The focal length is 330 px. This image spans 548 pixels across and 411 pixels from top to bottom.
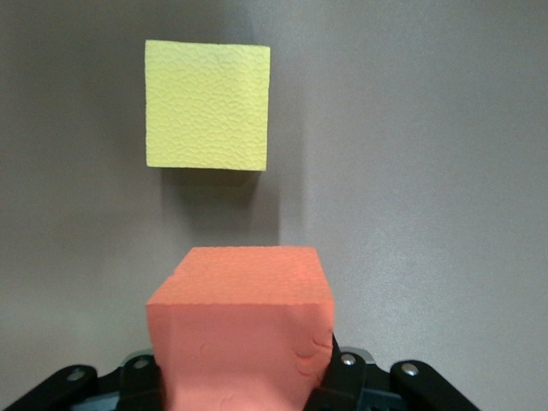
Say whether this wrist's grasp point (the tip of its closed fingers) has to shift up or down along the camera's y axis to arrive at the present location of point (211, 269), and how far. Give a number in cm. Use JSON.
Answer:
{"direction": "up", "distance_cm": 3.4}

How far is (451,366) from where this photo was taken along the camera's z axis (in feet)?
0.79

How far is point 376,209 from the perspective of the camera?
0.748 ft

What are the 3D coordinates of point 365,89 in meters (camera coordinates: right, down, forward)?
(0.059, -0.077, 0.217)

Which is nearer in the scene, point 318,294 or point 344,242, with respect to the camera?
point 318,294

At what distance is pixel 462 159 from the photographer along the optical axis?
219 millimetres

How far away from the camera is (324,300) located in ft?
0.36

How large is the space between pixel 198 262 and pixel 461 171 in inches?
7.12

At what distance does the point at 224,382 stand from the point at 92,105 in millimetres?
207

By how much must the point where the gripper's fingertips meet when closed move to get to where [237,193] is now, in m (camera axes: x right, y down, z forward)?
(-0.016, -0.069, 0.067)

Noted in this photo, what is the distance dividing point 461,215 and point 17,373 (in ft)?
1.17

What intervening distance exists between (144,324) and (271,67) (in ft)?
0.68

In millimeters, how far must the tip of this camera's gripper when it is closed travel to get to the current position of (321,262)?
86

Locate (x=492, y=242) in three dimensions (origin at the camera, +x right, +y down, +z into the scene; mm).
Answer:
(149, 25, 226)

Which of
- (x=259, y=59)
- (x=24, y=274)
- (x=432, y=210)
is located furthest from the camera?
(x=24, y=274)

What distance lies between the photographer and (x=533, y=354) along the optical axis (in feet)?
0.77

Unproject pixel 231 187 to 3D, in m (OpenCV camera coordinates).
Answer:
(-0.031, -0.014, 0.231)

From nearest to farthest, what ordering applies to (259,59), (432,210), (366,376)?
(366,376), (259,59), (432,210)

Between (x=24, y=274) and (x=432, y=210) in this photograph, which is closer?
(x=432, y=210)

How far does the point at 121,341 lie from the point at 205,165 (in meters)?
0.17

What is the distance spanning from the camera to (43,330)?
25.4cm

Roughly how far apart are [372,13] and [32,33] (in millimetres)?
230

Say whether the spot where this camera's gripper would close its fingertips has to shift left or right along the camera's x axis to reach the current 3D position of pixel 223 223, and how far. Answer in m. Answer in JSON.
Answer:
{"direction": "left", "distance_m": 0.027}

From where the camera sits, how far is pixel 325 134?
0.22 m

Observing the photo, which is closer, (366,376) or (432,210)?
(366,376)

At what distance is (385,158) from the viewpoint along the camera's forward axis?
0.730ft

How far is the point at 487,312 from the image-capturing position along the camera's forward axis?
0.763ft
